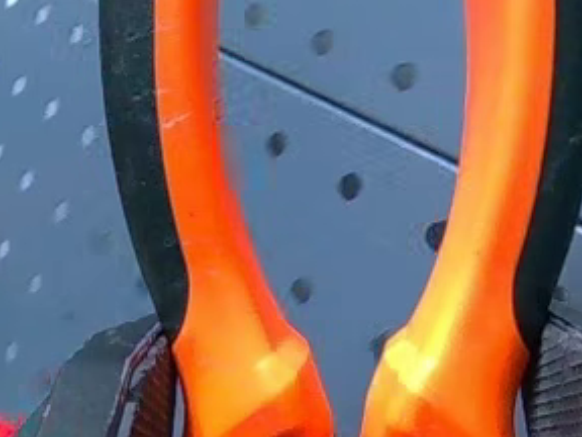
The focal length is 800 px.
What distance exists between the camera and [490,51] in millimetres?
83

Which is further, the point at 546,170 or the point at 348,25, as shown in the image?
the point at 348,25

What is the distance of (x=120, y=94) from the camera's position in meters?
0.081

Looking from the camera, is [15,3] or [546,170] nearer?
[546,170]

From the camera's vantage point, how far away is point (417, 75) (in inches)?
6.49

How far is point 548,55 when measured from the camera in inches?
3.14

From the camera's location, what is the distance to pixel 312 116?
0.598ft

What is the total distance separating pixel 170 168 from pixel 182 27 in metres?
0.014

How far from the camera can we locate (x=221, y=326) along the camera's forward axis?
85 mm

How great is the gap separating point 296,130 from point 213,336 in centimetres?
10.6

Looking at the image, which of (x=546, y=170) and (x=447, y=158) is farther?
(x=447, y=158)

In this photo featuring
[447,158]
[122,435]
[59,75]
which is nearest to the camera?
[122,435]

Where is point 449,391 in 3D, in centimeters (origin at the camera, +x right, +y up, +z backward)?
(1.7, -1.8, -8.3)

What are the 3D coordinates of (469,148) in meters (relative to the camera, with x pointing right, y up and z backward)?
(0.019, 0.007, -0.086)

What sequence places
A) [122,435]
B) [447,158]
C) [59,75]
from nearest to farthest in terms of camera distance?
[122,435] → [447,158] → [59,75]

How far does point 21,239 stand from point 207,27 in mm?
196

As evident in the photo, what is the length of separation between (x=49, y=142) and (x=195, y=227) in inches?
7.36

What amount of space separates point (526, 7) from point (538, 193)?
1.8 centimetres

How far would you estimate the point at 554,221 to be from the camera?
83 millimetres

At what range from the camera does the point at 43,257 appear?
0.249 metres

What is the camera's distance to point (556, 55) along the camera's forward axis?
0.080 meters

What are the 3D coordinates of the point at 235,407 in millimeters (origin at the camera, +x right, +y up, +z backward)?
(-6, -20, -84)

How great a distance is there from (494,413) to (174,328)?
0.116 feet
